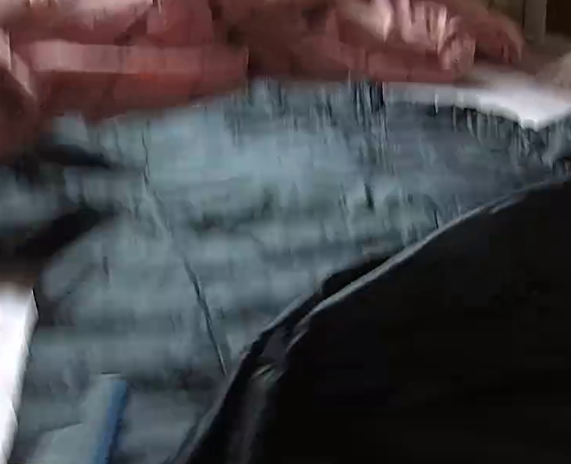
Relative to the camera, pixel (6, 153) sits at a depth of 0.48 m.
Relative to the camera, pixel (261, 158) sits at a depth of 0.41 m.
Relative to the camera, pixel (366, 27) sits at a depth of 0.75 m.
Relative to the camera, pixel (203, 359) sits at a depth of 0.20 m.
